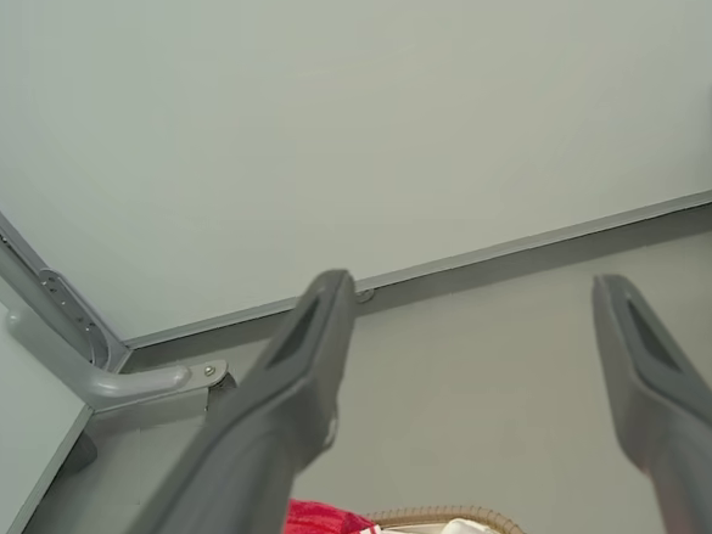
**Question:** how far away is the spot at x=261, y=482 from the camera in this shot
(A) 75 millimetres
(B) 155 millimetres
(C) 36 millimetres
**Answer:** A

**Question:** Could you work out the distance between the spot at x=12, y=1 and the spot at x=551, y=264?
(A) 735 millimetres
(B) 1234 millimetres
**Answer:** A

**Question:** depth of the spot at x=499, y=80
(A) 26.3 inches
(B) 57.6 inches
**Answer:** A

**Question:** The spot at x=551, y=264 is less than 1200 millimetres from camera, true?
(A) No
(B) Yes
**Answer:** B

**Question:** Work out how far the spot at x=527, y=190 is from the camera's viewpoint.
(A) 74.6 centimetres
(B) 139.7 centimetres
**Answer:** A

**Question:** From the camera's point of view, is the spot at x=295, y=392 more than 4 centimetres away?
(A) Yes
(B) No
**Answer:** A

